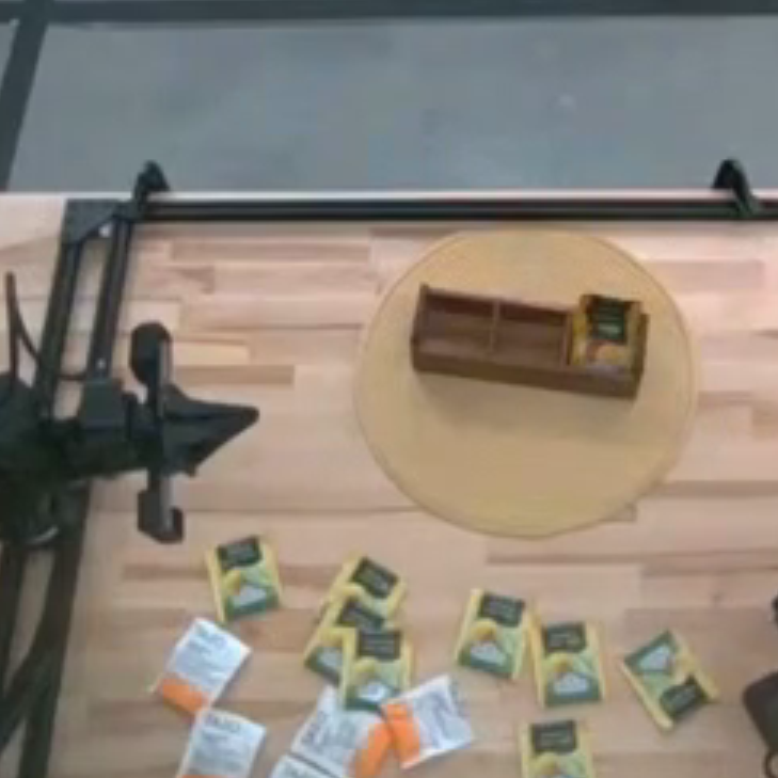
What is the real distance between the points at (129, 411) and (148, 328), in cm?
7.5
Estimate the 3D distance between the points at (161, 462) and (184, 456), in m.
0.027
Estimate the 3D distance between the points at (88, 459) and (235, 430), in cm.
12.0
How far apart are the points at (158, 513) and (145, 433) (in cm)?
8.5
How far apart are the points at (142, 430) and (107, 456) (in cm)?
4.2
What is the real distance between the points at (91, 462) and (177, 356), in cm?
12.6
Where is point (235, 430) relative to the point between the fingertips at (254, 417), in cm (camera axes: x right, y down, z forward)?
-1.6, 1.1, -0.3
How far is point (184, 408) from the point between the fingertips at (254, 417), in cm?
5.8
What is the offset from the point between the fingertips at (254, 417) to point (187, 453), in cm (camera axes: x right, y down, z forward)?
-5.8, 3.0, 0.4
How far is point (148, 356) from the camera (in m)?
0.862
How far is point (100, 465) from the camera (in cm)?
84.9
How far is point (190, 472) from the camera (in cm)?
87.1
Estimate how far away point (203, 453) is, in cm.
87.3
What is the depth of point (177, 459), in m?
0.843
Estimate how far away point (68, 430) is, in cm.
84.6
